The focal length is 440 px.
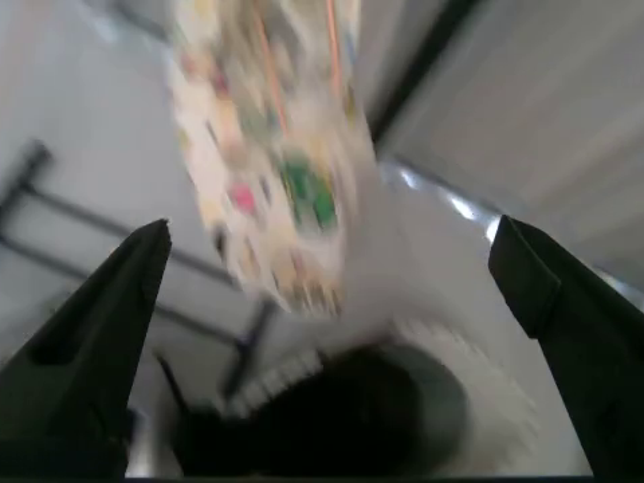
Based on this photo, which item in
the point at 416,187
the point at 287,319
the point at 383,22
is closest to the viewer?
the point at 383,22

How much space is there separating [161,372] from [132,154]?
23.64 inches

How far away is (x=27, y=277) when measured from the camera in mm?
1026

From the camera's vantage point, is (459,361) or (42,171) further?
(42,171)

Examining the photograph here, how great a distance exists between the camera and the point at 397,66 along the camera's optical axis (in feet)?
3.413

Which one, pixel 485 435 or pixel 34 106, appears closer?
pixel 485 435

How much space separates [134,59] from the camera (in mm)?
1280

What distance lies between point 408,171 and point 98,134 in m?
0.914

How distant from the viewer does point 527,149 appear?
1130mm

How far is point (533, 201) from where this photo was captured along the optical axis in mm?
1269

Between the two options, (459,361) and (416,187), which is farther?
(416,187)

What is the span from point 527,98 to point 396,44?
1.060ft

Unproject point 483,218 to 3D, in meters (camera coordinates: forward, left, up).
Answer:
(1.384, -0.503, 0.074)

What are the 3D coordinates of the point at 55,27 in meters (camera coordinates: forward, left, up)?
(1.254, 0.806, 0.649)

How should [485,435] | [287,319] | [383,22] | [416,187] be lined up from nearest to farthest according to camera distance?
[485,435]
[383,22]
[287,319]
[416,187]

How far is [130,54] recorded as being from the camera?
1.281 m

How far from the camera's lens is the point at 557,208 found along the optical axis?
122.3 centimetres

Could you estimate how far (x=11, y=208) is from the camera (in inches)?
41.75

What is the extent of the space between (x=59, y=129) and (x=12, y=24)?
1.272 feet

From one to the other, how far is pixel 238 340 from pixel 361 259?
16.44 inches

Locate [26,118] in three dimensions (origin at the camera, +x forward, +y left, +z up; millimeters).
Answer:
(1150, 823, 342)

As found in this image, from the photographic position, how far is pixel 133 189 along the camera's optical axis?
1157mm

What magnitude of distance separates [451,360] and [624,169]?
0.615m
